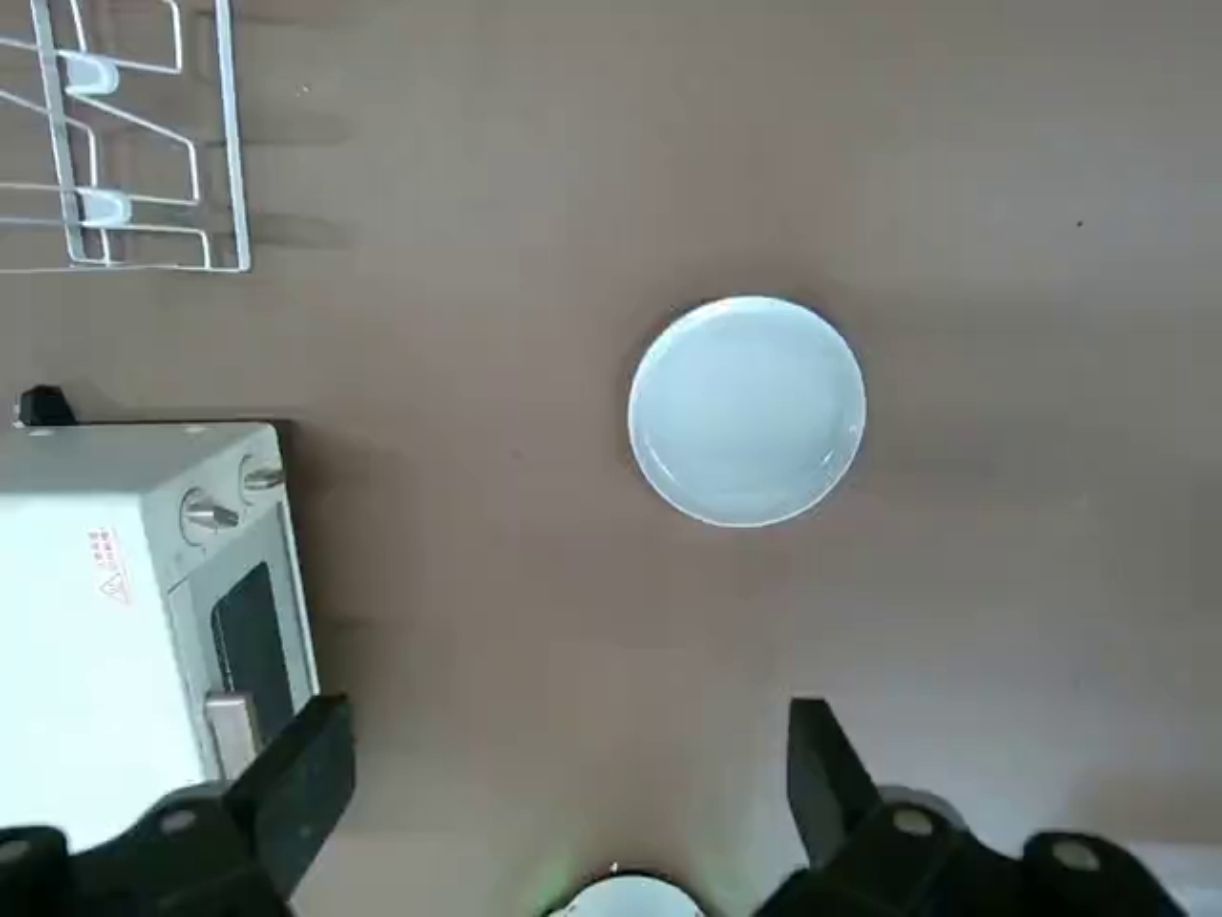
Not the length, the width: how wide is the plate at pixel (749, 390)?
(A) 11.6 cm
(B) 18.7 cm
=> (B)
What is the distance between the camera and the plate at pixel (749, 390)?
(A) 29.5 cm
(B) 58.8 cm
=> (B)
